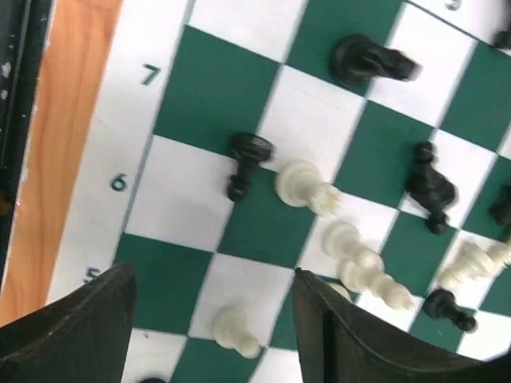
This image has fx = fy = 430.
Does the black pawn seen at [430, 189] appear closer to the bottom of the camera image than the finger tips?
No.
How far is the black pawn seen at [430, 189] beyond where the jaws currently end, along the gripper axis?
The forward distance from the fingertips along the gripper's pointing direction to the black pawn seen at [430, 189] is 39 mm.
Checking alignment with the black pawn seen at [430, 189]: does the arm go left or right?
Measured against the claw, the black pawn seen at [430, 189] lies right.
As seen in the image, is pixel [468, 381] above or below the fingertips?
In the image, pixel [468, 381] is below the fingertips.
